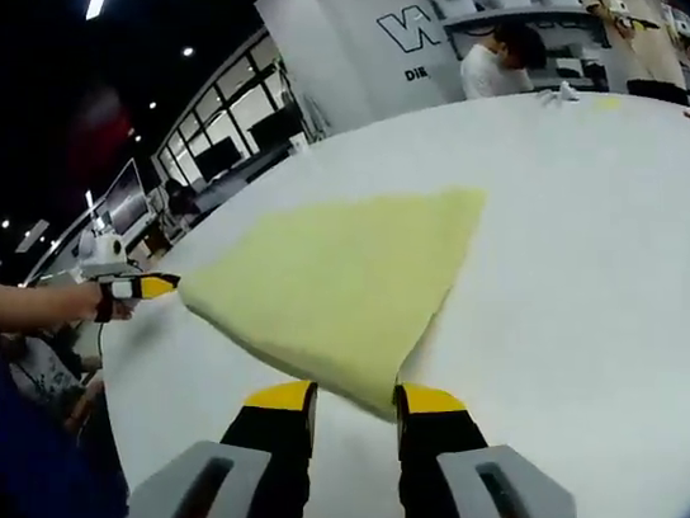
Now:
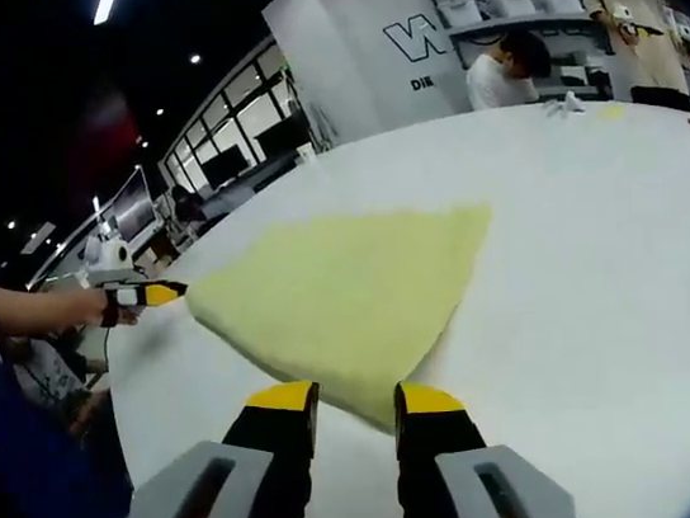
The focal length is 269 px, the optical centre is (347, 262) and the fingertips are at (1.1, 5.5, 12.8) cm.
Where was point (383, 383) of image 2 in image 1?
[377, 369]
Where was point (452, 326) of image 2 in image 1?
[444, 311]
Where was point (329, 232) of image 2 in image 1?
[321, 219]
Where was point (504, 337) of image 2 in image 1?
[496, 321]
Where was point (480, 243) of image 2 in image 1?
[472, 228]
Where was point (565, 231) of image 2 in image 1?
[558, 217]
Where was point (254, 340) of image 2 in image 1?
[247, 327]
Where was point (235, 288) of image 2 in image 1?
[227, 276]
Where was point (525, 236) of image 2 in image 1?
[518, 222]
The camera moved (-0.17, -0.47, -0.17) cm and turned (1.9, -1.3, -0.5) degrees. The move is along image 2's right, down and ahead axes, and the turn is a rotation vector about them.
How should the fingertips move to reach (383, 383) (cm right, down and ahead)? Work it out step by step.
Same point in image 1: (377, 369)
Lens distortion: small
Without the rotation = (377, 369) rotated by (-1.9, 1.3, 0.5) degrees = (383, 380)
Parallax in y = 380 - 383 = -3 px, too small to triangulate
Depth ≈ 14.4 cm
Right of the camera ≈ 2.1 cm
Down from the camera ≈ 7.1 cm
Offset = (right, down, depth) - fingertips = (2.1, 7.1, 14.4) - (1.1, 5.5, 12.8) = (1.0, 1.6, 1.6) cm
If I closed now, would that point be between the fingertips? no
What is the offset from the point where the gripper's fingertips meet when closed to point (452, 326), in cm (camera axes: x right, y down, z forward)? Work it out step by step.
Same point in image 1: (444, 311)
Lens distortion: small
Without the rotation = (444, 311) rotated by (-1.9, 1.3, 0.5) degrees = (451, 322)
Parallax in y = 322 - 326 = -4 px, too small to triangulate
Depth ≈ 16.2 cm
Right of the camera ≈ 6.8 cm
Down from the camera ≈ 4.2 cm
Offset = (right, down, depth) - fingertips = (6.8, 4.2, 16.2) - (1.1, 5.5, 12.8) = (5.7, -1.3, 3.4) cm
If I closed now, would that point be between the fingertips? no
